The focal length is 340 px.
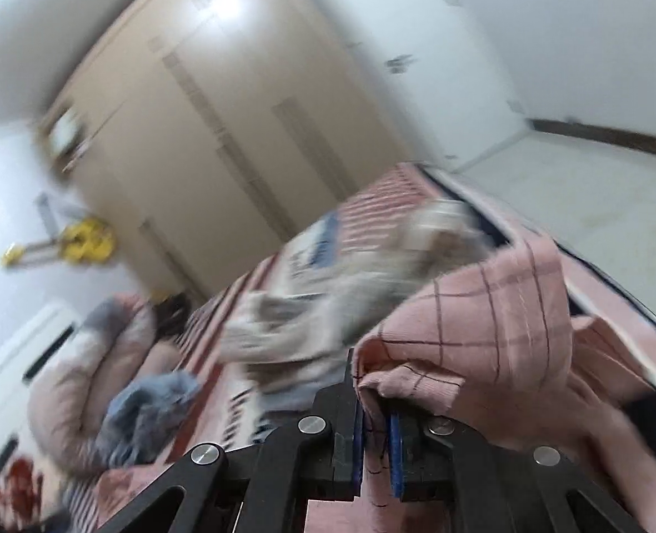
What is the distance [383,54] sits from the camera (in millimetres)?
2126

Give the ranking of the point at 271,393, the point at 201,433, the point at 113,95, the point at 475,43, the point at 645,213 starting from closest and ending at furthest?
the point at 271,393 < the point at 201,433 < the point at 645,213 < the point at 113,95 < the point at 475,43

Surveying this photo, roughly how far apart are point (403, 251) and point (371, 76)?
2.380 m

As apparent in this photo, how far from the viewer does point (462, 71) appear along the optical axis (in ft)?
6.972

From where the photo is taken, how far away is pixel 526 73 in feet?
5.844

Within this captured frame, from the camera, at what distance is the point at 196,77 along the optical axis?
5.777 ft

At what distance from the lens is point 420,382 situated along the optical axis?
86 millimetres

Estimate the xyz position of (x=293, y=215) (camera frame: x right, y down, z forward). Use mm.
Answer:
(-219, -312, 2095)

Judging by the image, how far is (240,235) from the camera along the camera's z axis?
2.159 metres

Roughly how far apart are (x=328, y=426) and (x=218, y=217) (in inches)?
86.09

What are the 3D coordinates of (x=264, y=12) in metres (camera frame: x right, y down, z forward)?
(-0.426, -1.492, 1.589)

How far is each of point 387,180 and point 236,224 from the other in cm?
127.9

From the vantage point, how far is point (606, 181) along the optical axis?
112.9cm

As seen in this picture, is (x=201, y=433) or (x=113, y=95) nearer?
(x=201, y=433)

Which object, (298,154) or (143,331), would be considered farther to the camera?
(298,154)

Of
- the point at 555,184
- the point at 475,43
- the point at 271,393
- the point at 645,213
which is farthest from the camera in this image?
the point at 475,43

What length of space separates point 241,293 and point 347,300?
0.941 m

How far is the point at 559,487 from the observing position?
4.5 centimetres

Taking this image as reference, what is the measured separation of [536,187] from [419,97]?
46.78 inches

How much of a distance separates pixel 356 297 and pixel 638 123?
1.750m

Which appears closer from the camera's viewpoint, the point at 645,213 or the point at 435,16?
the point at 645,213

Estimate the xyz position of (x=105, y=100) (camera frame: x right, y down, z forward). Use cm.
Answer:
(-159.6, -114.6, 181.2)

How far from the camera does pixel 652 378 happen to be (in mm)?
141
